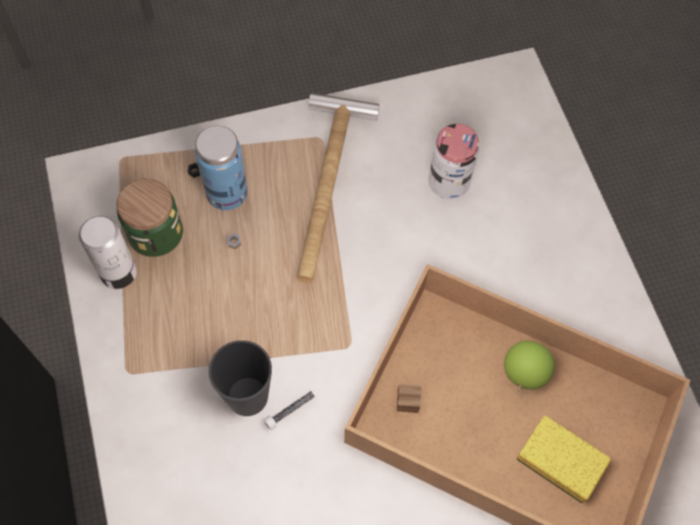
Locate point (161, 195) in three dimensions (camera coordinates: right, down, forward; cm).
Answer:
(-26.5, -9.4, 129.5)

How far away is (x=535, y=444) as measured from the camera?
1219mm

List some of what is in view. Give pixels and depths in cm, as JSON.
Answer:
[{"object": "sponge", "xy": [563, 459], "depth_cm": 121.1}]

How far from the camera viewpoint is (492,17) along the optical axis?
2746 millimetres

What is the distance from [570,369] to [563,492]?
0.566 feet

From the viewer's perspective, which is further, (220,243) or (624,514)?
(220,243)

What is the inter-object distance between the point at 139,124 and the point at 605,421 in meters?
1.708

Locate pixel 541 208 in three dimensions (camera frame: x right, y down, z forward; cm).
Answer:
(29.2, -8.2, 140.9)

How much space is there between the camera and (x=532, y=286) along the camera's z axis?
4.438 feet

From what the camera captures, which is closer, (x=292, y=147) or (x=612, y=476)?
(x=612, y=476)

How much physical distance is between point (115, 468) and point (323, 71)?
1660mm

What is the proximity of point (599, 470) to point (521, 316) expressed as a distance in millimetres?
227

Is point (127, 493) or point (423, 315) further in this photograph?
point (423, 315)

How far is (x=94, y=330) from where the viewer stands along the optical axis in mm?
1312

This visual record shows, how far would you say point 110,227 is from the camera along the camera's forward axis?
123.2 centimetres

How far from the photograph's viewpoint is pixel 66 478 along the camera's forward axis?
6.885ft

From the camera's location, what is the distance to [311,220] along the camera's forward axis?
1.368m

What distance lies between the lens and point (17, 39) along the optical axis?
8.310 ft
